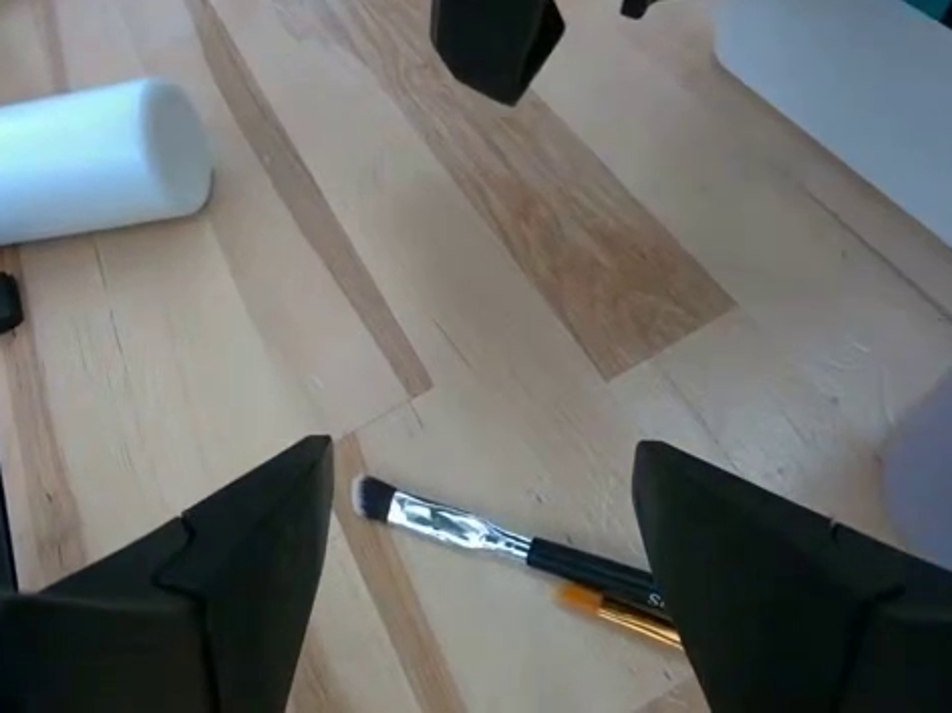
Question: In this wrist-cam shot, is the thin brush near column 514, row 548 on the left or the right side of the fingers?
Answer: right

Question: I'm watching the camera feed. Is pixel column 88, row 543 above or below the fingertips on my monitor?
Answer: below

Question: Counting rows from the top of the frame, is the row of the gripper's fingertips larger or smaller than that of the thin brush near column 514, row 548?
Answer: smaller

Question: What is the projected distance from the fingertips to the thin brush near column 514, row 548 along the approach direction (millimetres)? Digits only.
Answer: 47

